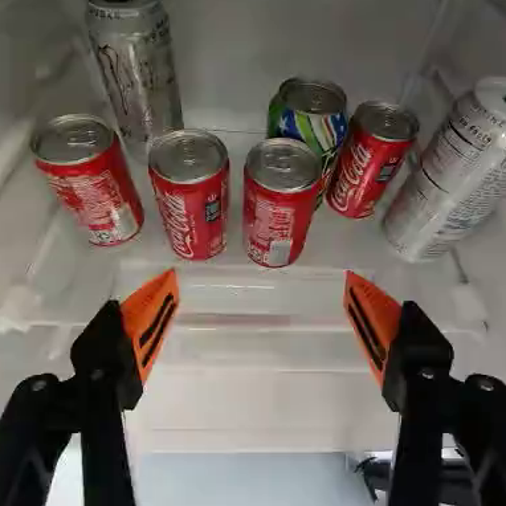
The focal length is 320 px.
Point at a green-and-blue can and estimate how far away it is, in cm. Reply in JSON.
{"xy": [317, 130], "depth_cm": 24.3}
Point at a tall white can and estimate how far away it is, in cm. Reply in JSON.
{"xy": [473, 171], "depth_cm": 20.7}
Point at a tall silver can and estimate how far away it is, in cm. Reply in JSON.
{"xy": [138, 78], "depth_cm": 26.3}
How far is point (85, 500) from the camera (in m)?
0.081
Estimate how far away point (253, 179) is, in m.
0.215
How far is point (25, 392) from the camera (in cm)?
10.9
